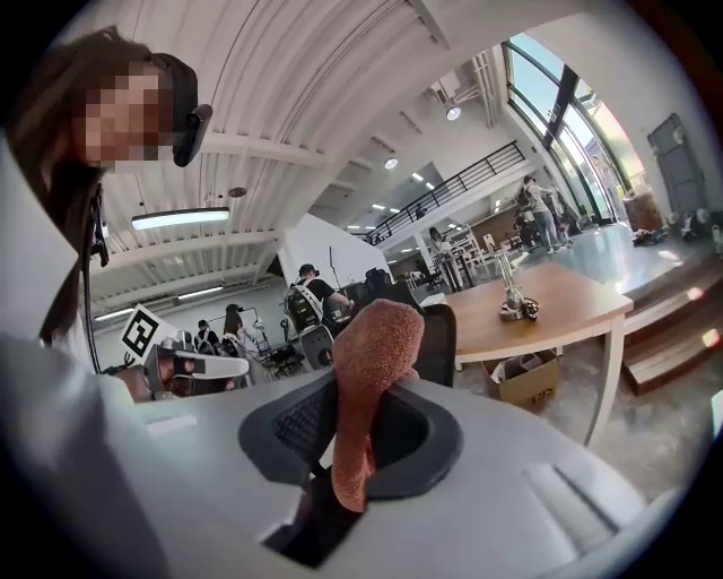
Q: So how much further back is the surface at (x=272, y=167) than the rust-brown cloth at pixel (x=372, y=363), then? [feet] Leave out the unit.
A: 5.6
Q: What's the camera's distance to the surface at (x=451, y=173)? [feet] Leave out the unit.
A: 16.3
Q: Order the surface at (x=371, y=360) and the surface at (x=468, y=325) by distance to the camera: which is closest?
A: surface at (x=371, y=360)
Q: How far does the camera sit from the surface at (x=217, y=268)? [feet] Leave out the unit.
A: 11.6
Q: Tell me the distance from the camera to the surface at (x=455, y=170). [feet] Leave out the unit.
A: 15.8
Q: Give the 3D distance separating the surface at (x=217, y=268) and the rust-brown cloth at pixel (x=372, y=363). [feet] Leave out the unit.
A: 16.3
